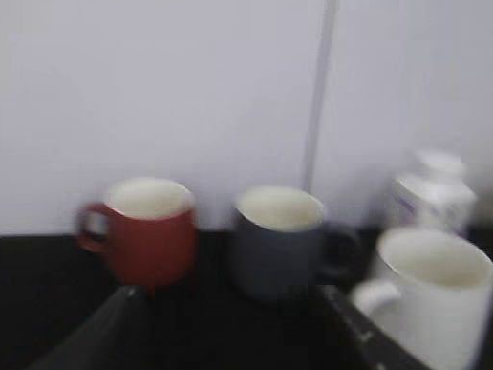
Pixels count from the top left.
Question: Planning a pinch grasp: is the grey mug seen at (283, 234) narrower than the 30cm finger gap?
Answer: yes

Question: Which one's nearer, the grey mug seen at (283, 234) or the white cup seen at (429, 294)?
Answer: white cup

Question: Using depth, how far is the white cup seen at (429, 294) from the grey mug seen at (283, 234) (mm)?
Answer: 129

